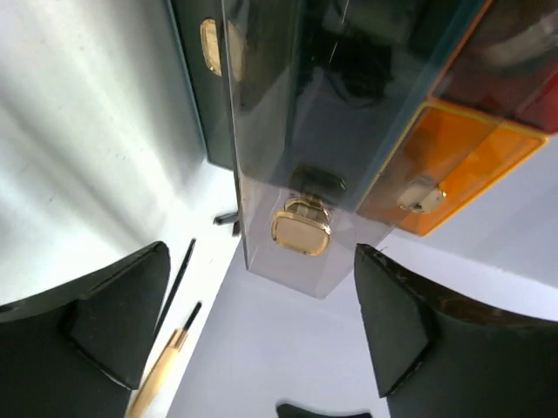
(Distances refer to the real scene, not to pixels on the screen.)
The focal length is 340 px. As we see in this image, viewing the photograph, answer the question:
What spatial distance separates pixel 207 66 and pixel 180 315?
354mm

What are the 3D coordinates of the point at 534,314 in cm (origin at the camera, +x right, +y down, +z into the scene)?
(61.6, 24.1, 79.4)

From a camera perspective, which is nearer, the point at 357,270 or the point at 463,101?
the point at 357,270

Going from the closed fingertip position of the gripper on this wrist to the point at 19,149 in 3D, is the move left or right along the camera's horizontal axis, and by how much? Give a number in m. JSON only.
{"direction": "left", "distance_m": 0.100}

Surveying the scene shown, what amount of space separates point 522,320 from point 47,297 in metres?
0.108

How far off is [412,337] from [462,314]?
19 mm

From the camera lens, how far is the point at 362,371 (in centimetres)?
70.1

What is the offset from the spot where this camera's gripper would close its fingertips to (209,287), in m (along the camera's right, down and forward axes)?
(-0.104, 0.115, 0.449)

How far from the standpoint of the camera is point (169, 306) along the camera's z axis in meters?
0.395

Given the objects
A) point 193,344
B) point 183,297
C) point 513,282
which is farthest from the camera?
point 513,282

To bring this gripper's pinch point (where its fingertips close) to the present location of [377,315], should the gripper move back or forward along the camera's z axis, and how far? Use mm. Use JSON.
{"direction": "back", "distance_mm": 35}

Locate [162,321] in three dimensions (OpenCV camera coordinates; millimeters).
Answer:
(-125, 125, 389)

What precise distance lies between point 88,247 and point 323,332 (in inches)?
24.11

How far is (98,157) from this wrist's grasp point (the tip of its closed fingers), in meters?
0.114

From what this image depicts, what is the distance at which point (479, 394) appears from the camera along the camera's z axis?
6.3cm

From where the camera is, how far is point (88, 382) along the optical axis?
85mm

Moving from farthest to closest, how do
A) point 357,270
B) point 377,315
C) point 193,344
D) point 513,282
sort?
point 513,282
point 193,344
point 357,270
point 377,315

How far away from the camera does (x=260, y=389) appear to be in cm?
66.9

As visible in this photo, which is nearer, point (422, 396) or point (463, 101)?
point (422, 396)

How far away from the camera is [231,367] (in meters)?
0.681

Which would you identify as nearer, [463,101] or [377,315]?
[377,315]

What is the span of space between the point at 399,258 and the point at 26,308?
83.3 cm

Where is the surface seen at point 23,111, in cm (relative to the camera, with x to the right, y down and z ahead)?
(-10.1, -4.1, 13.7)

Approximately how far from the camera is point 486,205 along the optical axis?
66.1 cm

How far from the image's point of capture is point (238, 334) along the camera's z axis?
71.0 cm

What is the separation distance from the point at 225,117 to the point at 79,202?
12.5 cm

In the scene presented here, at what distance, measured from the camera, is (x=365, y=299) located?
0.130 m
